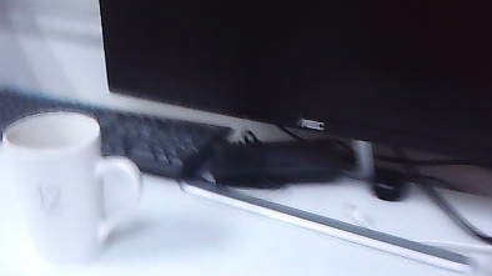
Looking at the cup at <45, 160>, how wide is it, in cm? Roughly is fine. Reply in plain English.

Edge to edge, the cup at <45, 160> spans 10 cm.

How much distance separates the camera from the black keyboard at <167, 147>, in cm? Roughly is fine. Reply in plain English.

The black keyboard at <167, 147> lies at roughly 71 cm from the camera.

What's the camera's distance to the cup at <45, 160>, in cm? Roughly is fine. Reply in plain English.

The range from the camera to the cup at <45, 160> is 47 cm.

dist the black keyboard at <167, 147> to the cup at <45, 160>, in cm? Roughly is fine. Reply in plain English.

Measured in 3D, the distance from the black keyboard at <167, 147> to the cup at <45, 160> is 26 cm.

